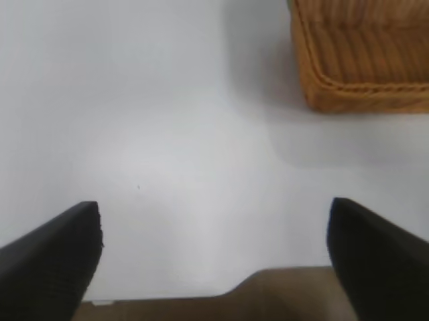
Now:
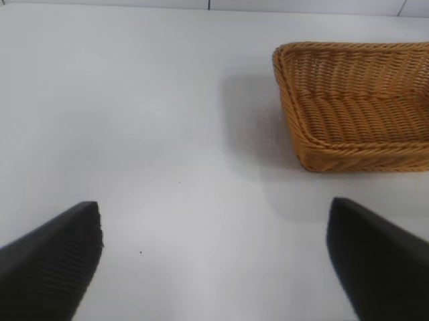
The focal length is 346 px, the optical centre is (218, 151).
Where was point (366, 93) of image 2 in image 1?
[386, 22]
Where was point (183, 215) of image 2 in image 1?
[182, 157]
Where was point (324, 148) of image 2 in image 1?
[337, 89]
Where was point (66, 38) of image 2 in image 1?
out of view
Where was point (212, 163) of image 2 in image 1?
[213, 101]
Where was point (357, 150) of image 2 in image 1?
[372, 91]
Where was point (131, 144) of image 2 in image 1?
[125, 78]
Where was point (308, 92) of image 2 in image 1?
[322, 20]
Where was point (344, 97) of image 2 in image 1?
[360, 26]
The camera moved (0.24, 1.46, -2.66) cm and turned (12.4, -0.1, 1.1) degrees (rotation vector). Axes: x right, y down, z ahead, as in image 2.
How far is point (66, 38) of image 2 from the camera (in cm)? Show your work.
Same point in image 1: out of view, so can't triangulate
Estimated depth ~ 58.7 cm
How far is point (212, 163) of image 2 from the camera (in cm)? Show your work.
Same point in image 1: (213, 101)
Lens distortion: small
Without the rotation = (213, 101) rotated by (-12.4, 0.1, -1.1) degrees = (213, 176)
Shift in y = 176 - 163 = 13 px
Pixels from centre = 176 - 151 = 25 px
Depth = (focal length * move down - pixels from centre * move ahead) / shift = (346 * 1.46 - 25 * (-2.66)) / 13 = (505.16 - (-66.5)) / 13 = 571.66 / 13 = 44.0 cm
